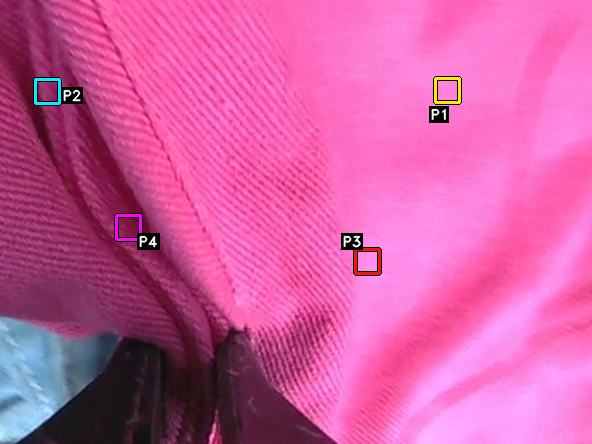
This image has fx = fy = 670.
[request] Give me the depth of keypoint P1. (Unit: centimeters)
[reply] 18.7 cm
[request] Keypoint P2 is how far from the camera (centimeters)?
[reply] 12.3 cm
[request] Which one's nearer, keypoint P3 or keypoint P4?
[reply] Keypoint P4
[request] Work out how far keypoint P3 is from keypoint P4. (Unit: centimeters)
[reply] 7.2 cm
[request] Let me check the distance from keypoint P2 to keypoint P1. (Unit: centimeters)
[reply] 10.8 cm
